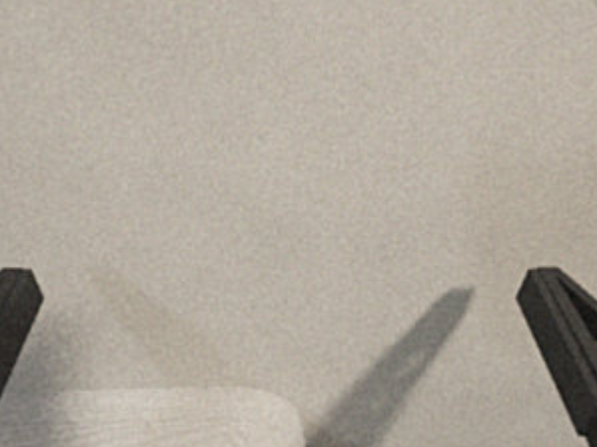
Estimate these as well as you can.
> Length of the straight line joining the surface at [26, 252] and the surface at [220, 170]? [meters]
I'd say 0.051 m.
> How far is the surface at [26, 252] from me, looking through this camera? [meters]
Roughly 0.113 m from the viewpoint.
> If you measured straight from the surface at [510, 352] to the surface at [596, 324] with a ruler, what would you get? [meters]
roughly 0.046 m
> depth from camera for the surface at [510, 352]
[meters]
Estimated at 0.138 m.
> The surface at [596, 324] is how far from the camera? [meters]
Maybe 0.094 m.
